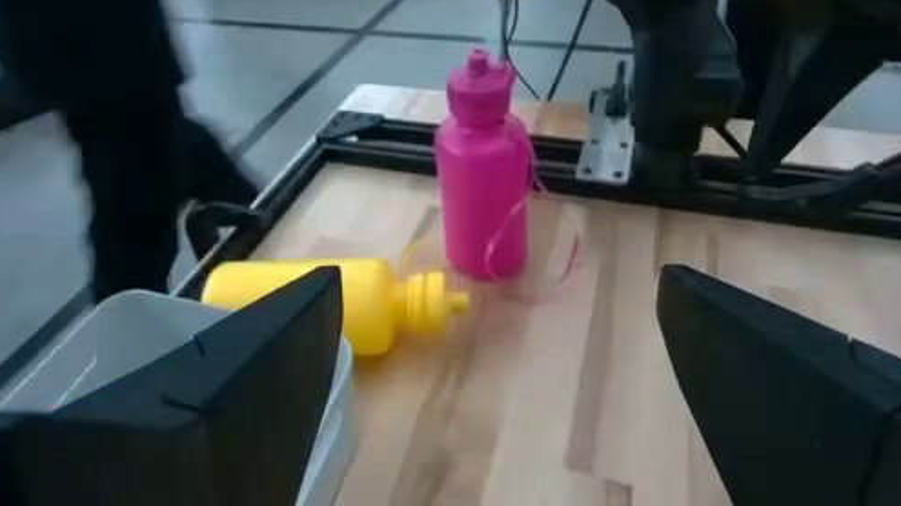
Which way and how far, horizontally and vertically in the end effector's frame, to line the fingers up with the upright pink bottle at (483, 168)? 12 mm right / 82 mm down
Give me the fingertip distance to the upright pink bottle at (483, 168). 328 mm
